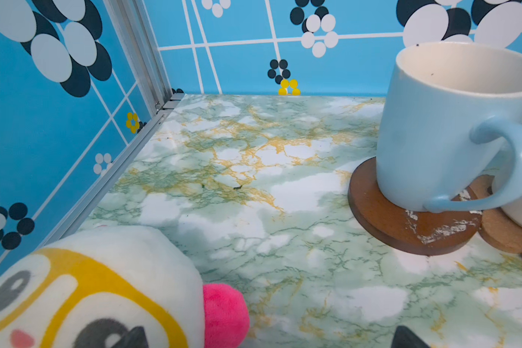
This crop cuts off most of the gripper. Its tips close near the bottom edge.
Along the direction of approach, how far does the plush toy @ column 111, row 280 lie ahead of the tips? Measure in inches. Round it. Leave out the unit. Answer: 1
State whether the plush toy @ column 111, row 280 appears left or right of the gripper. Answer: left
